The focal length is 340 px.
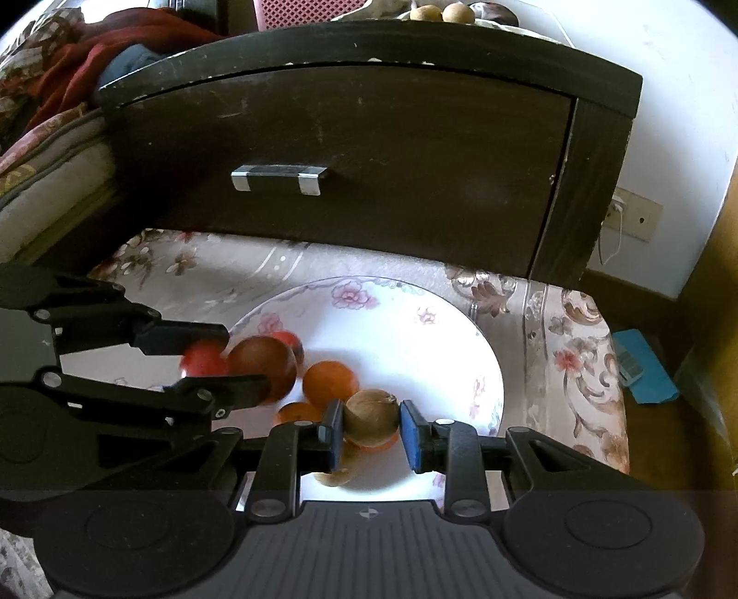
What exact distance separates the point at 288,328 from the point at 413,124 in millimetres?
179

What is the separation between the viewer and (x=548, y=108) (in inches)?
6.98

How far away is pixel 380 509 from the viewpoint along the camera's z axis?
55 mm

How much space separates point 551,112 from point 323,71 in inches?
6.68

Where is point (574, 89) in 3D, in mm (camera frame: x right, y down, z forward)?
(136, -158, 158)

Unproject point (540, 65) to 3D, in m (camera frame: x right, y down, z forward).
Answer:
(0.112, -0.171, 0.156)

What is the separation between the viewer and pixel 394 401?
5.73 inches

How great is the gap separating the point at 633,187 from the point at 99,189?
0.906m

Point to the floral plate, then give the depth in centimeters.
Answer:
(479, 350), 20.6 centimeters

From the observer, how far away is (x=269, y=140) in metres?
0.260

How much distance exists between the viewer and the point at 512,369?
0.763 ft

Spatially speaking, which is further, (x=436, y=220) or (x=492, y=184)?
(x=436, y=220)

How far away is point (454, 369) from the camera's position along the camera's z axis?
0.214m

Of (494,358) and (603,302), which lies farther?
(603,302)

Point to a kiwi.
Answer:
[371,417]

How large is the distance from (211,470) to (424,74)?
0.829ft

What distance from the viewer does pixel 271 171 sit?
26.8cm

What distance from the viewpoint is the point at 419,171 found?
0.245m

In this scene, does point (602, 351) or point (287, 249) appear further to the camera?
point (287, 249)
